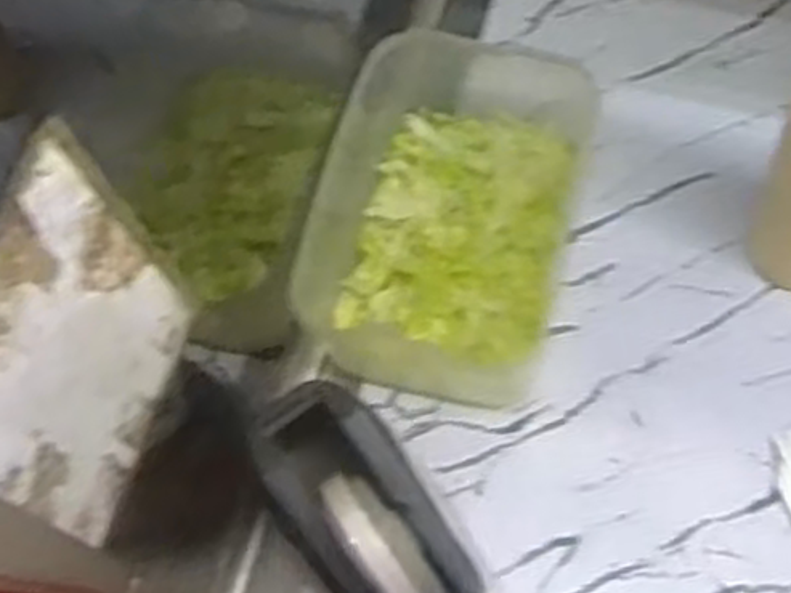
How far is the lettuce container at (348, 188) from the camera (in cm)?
68.9
